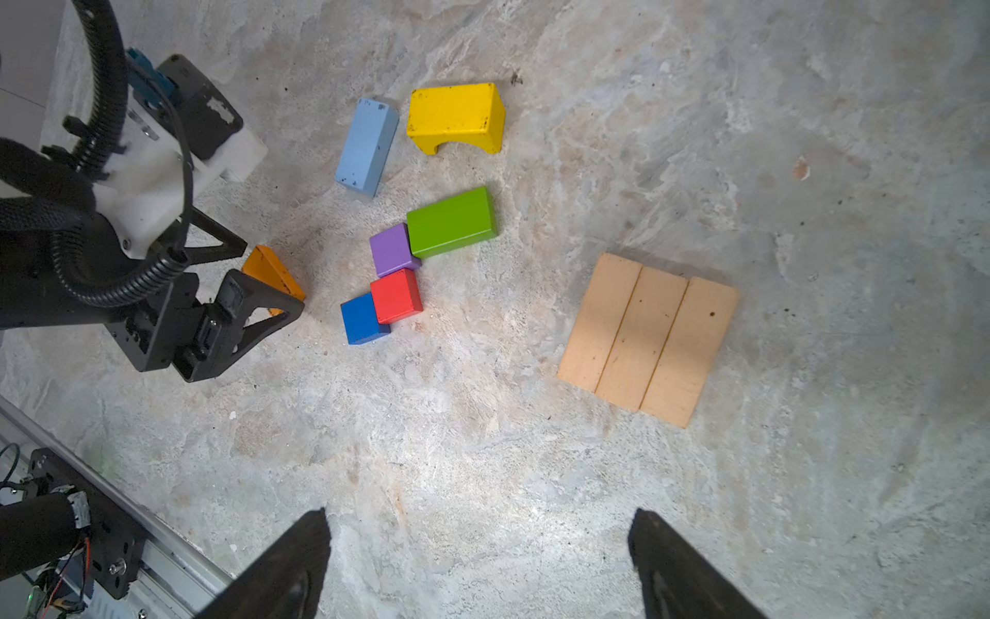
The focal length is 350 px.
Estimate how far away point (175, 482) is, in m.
0.341
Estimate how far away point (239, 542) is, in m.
0.312
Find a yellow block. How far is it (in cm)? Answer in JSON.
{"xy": [451, 112], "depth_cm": 22.0}
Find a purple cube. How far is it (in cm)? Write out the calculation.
Pixel: (393, 256)
Opposite edges: (384, 231), (399, 269)
Apparent size = sqrt((399 - 384)^2 + (269 - 231)^2) = 41 px
True size ≈ 2.9 cm
Depth = focal length * true size / apparent size = 350 * 2.9 / 41 = 24.8 cm
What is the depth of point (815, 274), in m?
0.183
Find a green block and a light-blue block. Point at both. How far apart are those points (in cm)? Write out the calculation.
Green block: at (455, 222), depth ≈ 23.4 cm
Light-blue block: at (376, 119), depth ≈ 25.5 cm
Difference across the image ≈ 9.8 cm
Depth difference = 25.5 - 23.4 = 2.1 cm
Total distance = sqrt(difference across the image^2 + depth difference^2) = sqrt(9.8^2 + 2.1^2) = 10.0 cm
